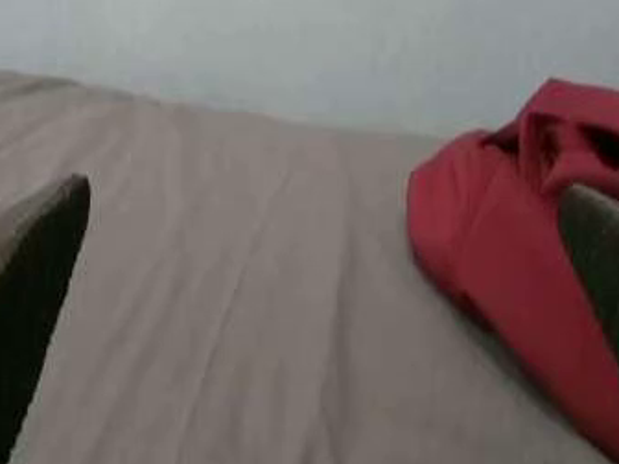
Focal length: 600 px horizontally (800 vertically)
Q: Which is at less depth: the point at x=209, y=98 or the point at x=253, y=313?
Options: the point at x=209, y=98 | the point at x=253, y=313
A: the point at x=253, y=313
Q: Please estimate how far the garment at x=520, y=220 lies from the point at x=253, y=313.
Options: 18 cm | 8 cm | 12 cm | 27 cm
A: 18 cm
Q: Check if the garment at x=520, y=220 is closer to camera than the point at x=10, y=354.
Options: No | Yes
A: No
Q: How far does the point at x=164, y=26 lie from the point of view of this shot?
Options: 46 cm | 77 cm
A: 77 cm
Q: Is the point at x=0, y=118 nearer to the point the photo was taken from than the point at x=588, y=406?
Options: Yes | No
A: No
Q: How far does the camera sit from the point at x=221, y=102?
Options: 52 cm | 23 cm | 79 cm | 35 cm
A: 79 cm
